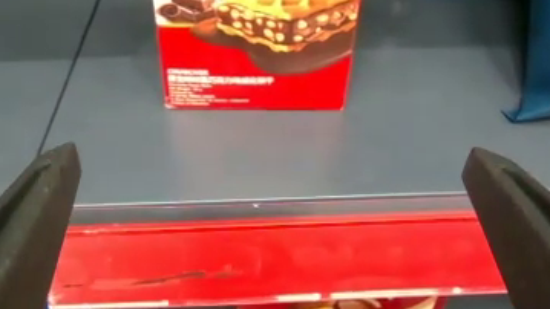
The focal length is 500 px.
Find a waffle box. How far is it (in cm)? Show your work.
Position in the image: (258, 2)
Endpoints: (155, 6), (359, 6)
Size in the image = 359 − 155 = 204 px
Real size ≈ 9.6 cm
Distance = focal length × real size / size in the image = 500 × 9.6 / 204 = 23.5 cm
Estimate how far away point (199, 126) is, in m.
0.265
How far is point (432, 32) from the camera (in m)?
0.342
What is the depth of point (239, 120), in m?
0.270
